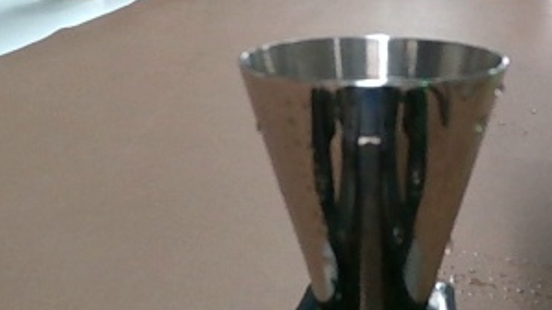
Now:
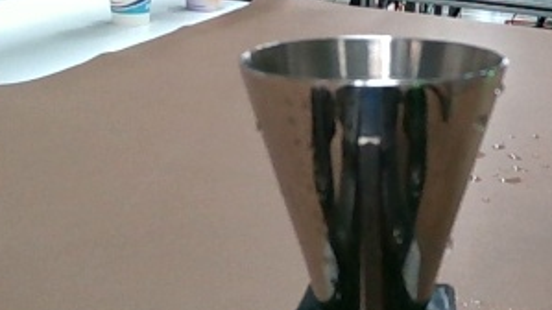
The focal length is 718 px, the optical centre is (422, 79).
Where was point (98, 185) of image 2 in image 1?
[78, 157]
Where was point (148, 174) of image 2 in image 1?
[125, 145]
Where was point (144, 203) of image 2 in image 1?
[125, 173]
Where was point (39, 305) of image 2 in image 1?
[39, 270]
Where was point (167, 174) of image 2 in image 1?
[143, 144]
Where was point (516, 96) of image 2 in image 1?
hidden
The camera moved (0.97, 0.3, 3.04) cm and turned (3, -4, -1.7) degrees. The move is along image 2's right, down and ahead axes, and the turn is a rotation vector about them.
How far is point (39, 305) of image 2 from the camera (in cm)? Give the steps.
In image 1: (39, 270)
Lens distortion: small
Corrected for the turn = (39, 270) rotated by (-3, 4, 1.7) degrees = (90, 293)
Shift in x = 90 − 39 = 51 px
Pixels from centre = 90 − 422 = -332 px
Depth = (focal length × move right − pixels from centre × move ahead) ÷ shift = (718 × 0.97 − (-332) × 3.04) ÷ 51 = (696.46 − (-1009.28)) ÷ 51 = 1705.74 ÷ 51 = 33.4 cm
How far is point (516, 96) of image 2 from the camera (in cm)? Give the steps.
In image 1: hidden, so can't triangulate
Estimated depth ≈ 79.4 cm
